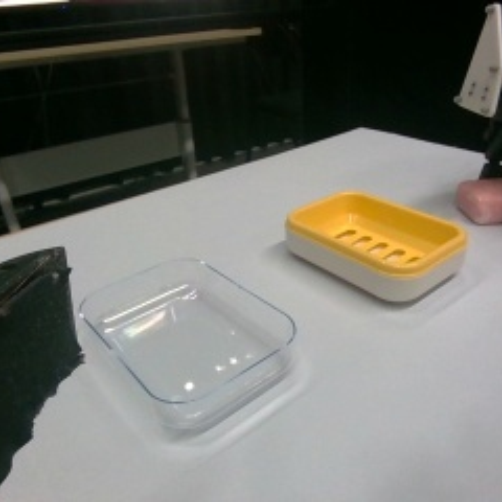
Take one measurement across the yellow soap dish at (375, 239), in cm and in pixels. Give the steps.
True size ≈ 14.0 cm
Opposite edges: (286, 217), (455, 273)
Size in pixels = √((455 - 286)² + (273 - 217)²) = 178 px
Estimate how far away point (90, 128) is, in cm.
216.8
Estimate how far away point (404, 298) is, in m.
0.319
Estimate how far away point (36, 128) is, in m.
2.035
